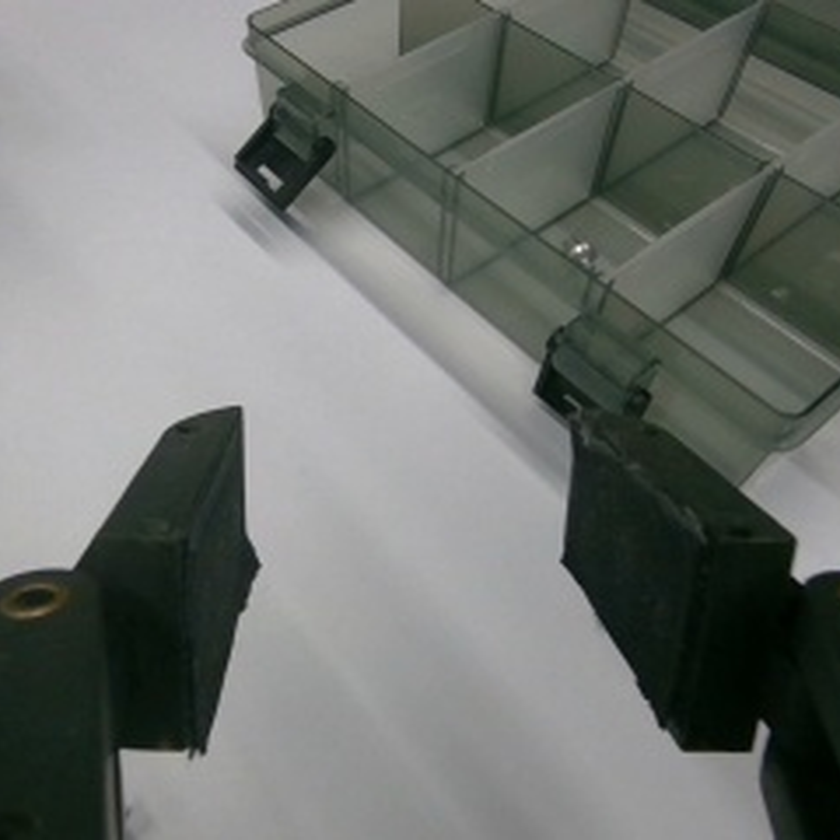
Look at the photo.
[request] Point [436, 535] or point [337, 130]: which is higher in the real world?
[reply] point [337, 130]
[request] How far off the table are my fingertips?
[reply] 2.7 in
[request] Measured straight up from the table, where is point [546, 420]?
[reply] 0.0 in
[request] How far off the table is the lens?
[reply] 6.5 in
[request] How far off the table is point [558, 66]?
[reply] 1.4 in
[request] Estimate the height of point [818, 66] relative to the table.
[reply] 1.2 in
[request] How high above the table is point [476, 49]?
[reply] 1.3 in
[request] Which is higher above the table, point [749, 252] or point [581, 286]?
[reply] point [581, 286]
